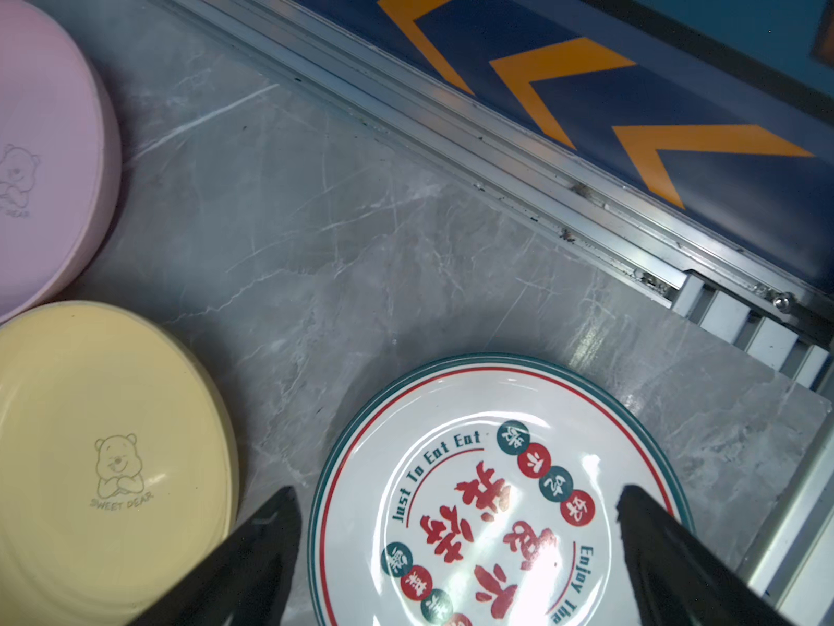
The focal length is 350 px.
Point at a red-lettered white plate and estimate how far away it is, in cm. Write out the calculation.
Position in the image: (476, 475)
Opposite edges: (318, 490), (681, 490)
Span in pixels = 681 - 318 = 363 px
Real span: about 18.9 cm
Depth = focal length * real span / span in pixels = 350 * 18.9 / 363 = 18.2 cm
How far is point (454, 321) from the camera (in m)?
0.212
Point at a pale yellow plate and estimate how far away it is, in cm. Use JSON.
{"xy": [104, 462], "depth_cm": 22.9}
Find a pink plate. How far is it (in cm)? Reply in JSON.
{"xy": [45, 133], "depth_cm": 24.0}
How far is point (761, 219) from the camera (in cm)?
19.6
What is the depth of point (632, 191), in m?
0.235
